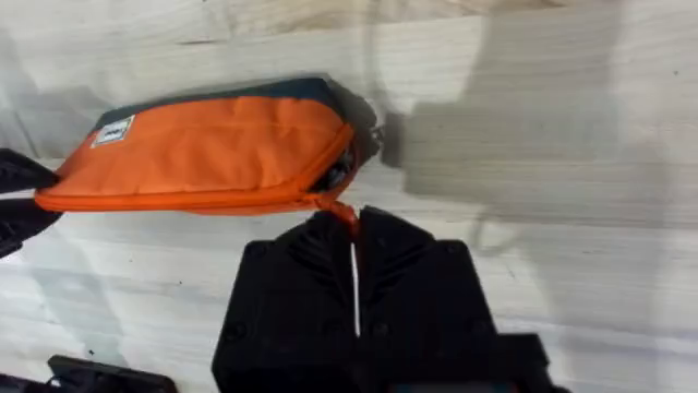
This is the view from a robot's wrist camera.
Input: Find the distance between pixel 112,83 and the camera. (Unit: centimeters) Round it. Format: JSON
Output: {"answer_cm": 32}
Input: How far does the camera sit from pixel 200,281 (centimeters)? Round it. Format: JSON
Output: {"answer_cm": 40}
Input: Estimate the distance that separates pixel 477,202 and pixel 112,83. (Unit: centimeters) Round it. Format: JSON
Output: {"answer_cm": 30}
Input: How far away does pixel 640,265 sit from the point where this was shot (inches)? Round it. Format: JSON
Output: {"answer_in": 11}
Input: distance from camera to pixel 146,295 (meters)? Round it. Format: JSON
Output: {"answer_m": 0.43}
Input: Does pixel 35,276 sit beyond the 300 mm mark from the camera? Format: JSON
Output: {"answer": true}
